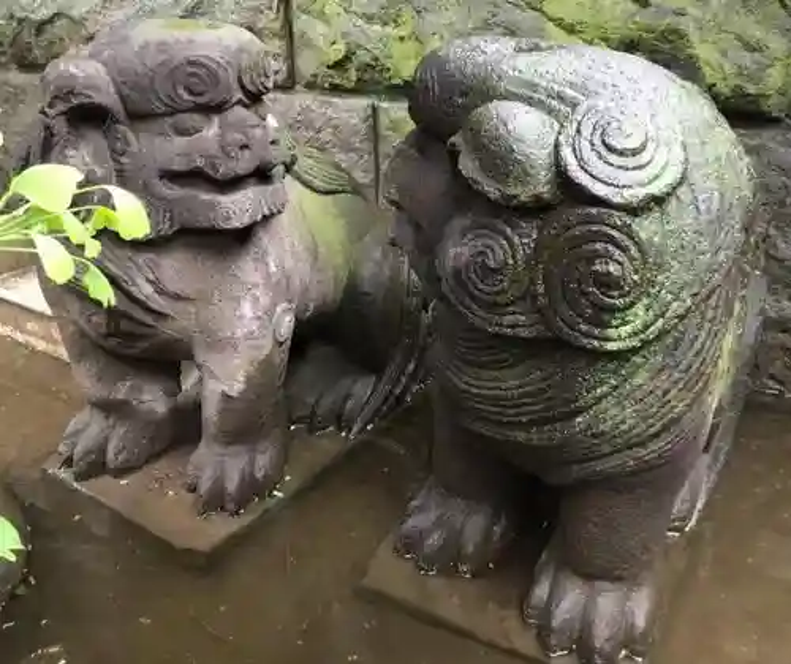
Input: What's the z-distance of the stone pedestal @ (170, 501) from the camera? A rough figure will do.
Output: I'd say 2.3 m.
Input: What's the distance to the stone komainu statue @ (217, 263) from the camera position? A rough figure will do.
Output: Roughly 2.2 m from the viewpoint.
